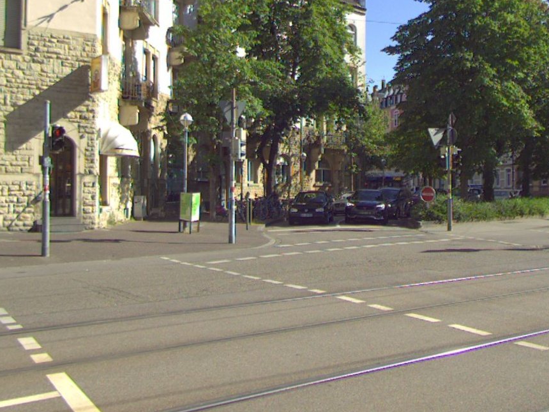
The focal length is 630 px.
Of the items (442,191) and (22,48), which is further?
(442,191)

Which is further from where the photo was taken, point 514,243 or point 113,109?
point 113,109

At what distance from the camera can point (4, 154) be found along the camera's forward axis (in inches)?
719

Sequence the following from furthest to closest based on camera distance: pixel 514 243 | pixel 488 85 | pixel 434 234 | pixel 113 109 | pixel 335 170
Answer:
pixel 335 170 > pixel 488 85 > pixel 113 109 > pixel 434 234 > pixel 514 243

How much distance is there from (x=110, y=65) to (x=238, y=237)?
9.54 meters

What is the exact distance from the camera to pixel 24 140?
1853cm

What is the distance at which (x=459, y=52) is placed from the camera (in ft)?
91.1

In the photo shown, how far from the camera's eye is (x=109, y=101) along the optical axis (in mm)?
22881

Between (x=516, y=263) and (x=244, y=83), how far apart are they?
16.8 meters

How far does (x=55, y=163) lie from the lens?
19.4 metres

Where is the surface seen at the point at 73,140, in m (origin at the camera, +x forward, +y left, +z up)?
(19.38, 6.18, 1.96)

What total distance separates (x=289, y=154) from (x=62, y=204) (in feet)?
90.4

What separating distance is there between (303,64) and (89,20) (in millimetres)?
17707

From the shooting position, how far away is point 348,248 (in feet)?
46.7

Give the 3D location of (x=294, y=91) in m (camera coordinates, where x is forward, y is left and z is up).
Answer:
(35.96, -1.15, 6.35)

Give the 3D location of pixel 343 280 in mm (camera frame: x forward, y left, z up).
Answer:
(9543, -1046, -1064)

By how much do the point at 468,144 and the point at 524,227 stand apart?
9.93 meters

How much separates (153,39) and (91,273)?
20643mm

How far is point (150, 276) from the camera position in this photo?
10292mm

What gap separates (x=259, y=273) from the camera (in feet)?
34.0

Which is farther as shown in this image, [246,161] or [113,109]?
[246,161]

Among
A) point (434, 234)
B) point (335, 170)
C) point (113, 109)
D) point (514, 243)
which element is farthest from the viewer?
point (335, 170)

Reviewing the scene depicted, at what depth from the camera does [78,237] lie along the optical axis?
15885 mm
